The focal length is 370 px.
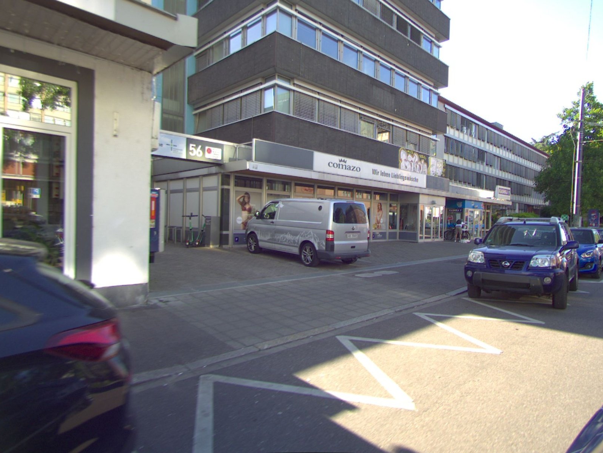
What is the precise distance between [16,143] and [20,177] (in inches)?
30.5

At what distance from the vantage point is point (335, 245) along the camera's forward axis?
10201 millimetres

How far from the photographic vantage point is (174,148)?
1263cm

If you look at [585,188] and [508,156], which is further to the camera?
[508,156]

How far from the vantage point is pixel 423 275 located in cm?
982

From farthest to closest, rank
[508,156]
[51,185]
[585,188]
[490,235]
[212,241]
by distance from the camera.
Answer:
[508,156] > [585,188] > [212,241] > [490,235] > [51,185]

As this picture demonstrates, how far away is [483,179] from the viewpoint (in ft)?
175

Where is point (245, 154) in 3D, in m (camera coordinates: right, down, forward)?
(-2.16, -2.67, 14.58)

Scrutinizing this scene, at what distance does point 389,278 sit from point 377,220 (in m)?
11.7

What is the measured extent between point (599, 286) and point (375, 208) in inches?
482

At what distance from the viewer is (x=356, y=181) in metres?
16.8

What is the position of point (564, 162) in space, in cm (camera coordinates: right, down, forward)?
(2526, -594, 3510)

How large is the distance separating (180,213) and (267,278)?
9.32 metres

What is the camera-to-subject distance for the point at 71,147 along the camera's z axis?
17.4ft

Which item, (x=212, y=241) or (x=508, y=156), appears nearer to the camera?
(x=212, y=241)

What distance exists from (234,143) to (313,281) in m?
7.62

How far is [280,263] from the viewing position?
10.9 meters

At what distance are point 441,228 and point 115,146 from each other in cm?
2226

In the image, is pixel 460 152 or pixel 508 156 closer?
pixel 460 152

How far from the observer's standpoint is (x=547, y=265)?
6.46 m

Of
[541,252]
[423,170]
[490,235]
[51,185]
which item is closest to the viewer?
[51,185]

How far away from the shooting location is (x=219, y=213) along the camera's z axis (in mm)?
14220

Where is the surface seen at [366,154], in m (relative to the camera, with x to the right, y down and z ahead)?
(3.24, -3.46, 18.60)
